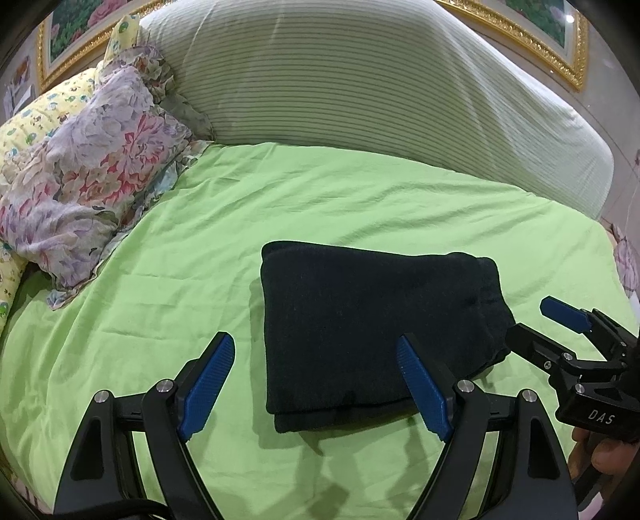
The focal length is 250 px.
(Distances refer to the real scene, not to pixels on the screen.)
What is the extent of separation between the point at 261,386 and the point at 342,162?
39.9cm

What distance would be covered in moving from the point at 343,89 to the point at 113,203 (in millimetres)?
458

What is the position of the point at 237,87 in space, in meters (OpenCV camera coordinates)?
(-0.162, -0.361, 0.380)

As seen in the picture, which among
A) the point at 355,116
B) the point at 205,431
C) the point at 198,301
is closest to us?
the point at 205,431

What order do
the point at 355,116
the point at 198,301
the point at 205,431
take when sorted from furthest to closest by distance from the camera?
the point at 355,116 → the point at 198,301 → the point at 205,431

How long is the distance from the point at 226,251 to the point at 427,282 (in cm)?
26.5

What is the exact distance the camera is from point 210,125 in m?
0.448

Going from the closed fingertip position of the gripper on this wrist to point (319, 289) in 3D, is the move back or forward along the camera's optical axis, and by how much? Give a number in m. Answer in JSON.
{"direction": "forward", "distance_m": 0.103}

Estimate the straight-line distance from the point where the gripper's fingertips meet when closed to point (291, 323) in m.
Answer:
0.084

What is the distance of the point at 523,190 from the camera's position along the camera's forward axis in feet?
1.471

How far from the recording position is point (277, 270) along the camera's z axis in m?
0.243

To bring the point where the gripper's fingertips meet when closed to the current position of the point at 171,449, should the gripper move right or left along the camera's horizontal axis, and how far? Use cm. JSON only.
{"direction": "left", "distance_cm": 4.1}

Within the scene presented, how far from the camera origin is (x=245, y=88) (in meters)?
0.378

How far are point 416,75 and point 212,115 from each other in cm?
42.9

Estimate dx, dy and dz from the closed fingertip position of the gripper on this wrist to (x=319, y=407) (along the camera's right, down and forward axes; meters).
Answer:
(0.002, 0.078, 0.044)

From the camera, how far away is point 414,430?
0.196m

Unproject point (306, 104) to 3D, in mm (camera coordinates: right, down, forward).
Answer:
(-21, -309, 395)

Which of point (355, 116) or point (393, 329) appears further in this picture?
point (355, 116)

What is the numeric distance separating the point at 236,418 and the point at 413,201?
402mm

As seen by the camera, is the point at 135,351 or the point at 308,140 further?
the point at 308,140

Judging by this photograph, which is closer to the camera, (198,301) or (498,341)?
(498,341)

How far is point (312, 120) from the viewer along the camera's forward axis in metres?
0.421

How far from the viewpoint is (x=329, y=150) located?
1.491ft

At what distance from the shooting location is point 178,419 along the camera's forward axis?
0.061m

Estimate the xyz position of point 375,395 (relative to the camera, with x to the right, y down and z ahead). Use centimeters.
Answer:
(4.9, 10.7, 18.1)

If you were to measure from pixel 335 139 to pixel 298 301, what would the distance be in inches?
14.65

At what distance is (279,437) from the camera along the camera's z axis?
0.195 metres
